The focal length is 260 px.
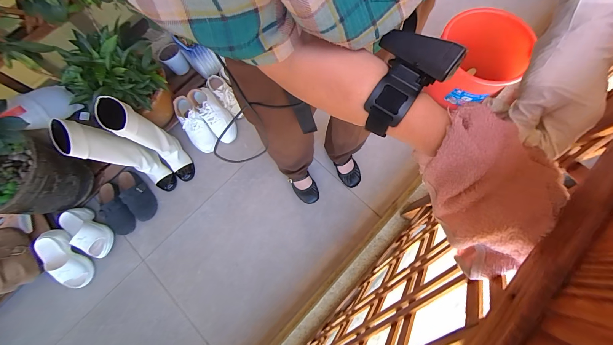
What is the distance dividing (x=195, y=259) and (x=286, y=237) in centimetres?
37.2

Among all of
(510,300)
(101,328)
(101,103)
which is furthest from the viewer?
(101,328)

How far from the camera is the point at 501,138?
19.6 cm

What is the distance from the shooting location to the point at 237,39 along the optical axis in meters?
0.197

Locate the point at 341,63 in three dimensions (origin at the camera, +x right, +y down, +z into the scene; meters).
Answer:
(0.032, -0.099, 0.236)

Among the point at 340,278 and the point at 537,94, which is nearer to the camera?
the point at 537,94

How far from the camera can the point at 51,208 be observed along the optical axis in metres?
1.003

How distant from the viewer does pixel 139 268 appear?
3.423ft

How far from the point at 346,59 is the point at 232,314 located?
3.325 ft

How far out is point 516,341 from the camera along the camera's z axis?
0.167 metres

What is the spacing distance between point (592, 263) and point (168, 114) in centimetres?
132.7

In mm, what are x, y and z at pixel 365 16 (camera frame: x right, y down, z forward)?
(48, -126, 209)

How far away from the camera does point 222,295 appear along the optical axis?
987 millimetres

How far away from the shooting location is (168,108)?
116.7 cm

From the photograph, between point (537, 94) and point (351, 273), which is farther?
point (351, 273)

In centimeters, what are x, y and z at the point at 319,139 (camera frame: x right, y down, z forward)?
(5.6, -14.1, 109.6)

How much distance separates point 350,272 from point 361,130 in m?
0.467

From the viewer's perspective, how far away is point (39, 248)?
3.093ft

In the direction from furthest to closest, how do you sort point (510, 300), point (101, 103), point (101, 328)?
1. point (101, 328)
2. point (101, 103)
3. point (510, 300)

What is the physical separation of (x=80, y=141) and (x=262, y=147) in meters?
0.628

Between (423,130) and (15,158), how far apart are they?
1284 mm

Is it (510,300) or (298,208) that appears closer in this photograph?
(510,300)

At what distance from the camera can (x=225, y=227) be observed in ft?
3.579
